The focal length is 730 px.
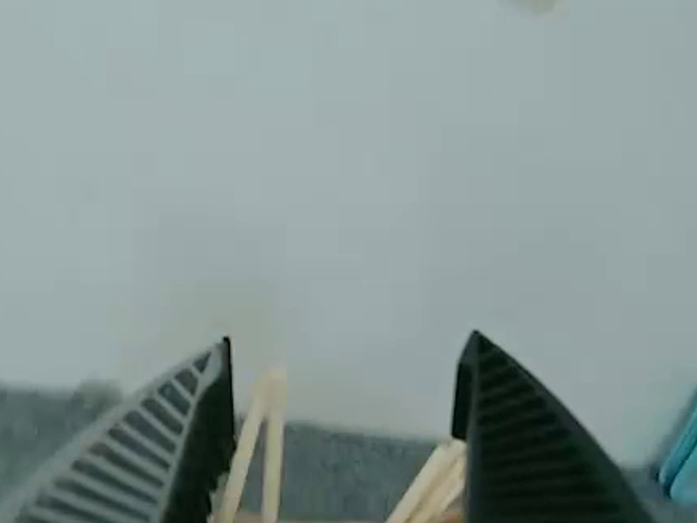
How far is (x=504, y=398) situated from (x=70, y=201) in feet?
1.15

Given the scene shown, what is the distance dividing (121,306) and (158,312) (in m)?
0.02

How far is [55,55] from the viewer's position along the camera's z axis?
352 millimetres

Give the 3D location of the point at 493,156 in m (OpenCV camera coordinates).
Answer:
(0.086, -0.062, 0.435)

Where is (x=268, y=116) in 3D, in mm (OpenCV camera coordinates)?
(-44, -79, 392)

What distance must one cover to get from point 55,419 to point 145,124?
0.591 ft

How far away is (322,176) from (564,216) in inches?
6.38

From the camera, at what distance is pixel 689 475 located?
0.59 meters

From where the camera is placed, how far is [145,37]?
1.167ft

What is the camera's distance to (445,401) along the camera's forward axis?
0.55m

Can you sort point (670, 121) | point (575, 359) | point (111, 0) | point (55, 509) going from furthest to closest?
point (575, 359) > point (670, 121) > point (111, 0) > point (55, 509)

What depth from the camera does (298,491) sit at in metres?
0.45

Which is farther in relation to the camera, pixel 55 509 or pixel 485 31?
pixel 485 31

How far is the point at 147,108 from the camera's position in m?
0.38

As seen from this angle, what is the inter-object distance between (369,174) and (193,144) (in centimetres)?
10.4

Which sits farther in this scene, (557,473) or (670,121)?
(670,121)

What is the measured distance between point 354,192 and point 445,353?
15.6 cm

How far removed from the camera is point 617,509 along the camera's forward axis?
84mm

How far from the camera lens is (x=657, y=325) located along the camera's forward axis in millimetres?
547

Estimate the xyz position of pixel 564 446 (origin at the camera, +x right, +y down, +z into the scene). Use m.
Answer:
(0.027, 0.023, 0.094)

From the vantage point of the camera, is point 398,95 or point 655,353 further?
point 655,353

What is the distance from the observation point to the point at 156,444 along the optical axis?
3.68 inches

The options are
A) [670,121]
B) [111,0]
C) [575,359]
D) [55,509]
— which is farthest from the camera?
[575,359]
